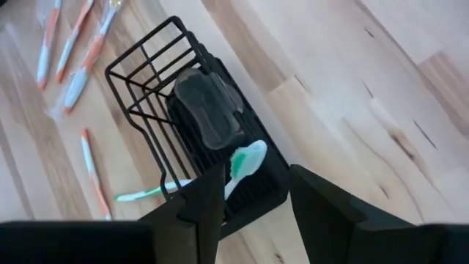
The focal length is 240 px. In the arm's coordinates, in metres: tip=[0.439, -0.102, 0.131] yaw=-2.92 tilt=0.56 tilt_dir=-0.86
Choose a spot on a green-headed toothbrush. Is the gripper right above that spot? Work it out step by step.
Green-headed toothbrush: pixel (245, 161)
Where the gripper would land: (284, 167)
Gap right in the picture ≈ -0.013 m
Gap up in the picture ≈ 0.006 m
Picture right, in the arm's axes = (cos(yaw), sin(yaw)) = (cos(-2.92), sin(-2.92)) = (-0.976, -0.220)
Picture up, in the arm's axes = (-sin(yaw), cos(yaw)) = (0.220, -0.976)
Move = gap right × picture right + gap up × picture up = -0.013 × (-0.976, -0.220) + 0.006 × (0.220, -0.976) = (0.014, -0.003) m
Target = tip + move = (0.439, -0.102) + (0.014, -0.003) = (0.453, -0.105) m
Distance to move = √(0.014² + (-0.003)²) = 0.014 m
Lined up (within 0.02 m)? 0.014 < 0.02, so yes
